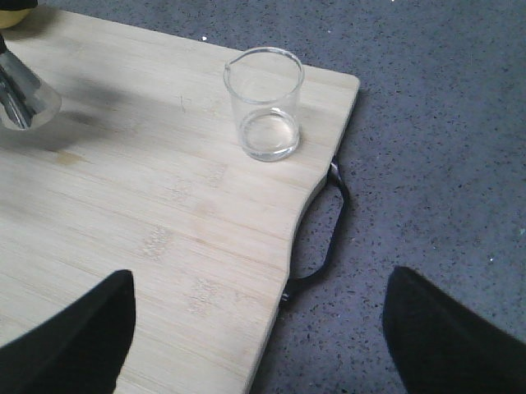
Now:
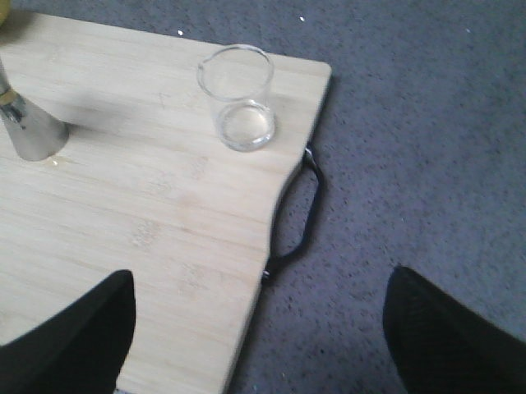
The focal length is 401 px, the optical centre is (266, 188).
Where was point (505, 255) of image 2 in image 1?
out of view
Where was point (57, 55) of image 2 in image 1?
[76, 51]
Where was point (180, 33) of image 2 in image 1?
[204, 38]
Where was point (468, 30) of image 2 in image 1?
[501, 52]
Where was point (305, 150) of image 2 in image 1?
[330, 165]
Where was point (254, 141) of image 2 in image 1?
[277, 151]
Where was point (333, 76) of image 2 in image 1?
[360, 91]
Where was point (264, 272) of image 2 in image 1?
[283, 295]
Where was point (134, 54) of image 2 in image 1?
[156, 56]
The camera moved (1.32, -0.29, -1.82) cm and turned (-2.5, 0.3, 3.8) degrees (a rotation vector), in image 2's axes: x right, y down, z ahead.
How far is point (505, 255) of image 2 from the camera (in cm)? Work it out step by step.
Match in image 1: out of view, so can't triangulate
Depth by eye ≈ 26.3 cm
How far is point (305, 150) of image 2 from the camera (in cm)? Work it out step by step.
Match in image 1: (330, 165)
Lens distortion: small
With the camera's turn undone = (330, 165) rotated by (2.5, -0.3, -3.8) degrees = (326, 143)
Shift in x = 326 - 305 = 21 px
Pixels from centre = 326 - 266 = 60 px
Depth = (focal length · move right - pixels from centre · move ahead) / shift = (401 · 1.32 - 60 · (-1.82)) / 21 = (529.32 - (-109.2)) / 21 = 638.52 / 21 = 30.4 cm
